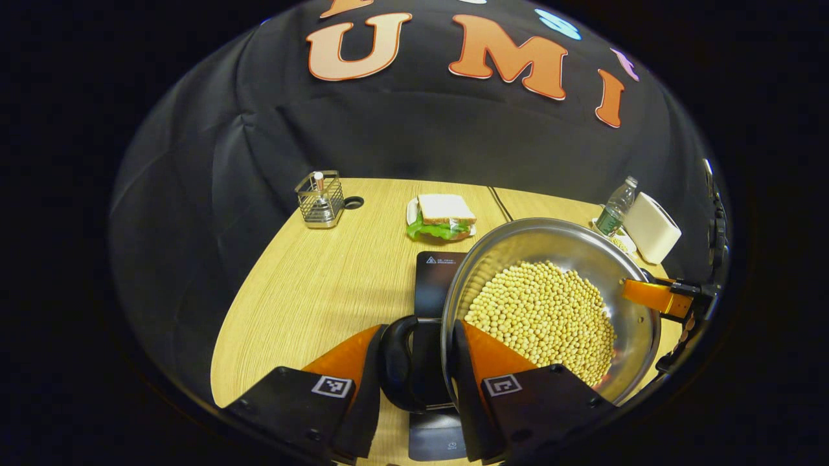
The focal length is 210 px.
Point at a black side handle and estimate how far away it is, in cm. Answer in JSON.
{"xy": [396, 355], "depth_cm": 10.2}
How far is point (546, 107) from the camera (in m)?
0.373
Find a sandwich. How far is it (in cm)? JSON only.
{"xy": [447, 219], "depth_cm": 38.6}
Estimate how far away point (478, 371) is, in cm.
7.3
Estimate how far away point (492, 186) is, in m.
0.601
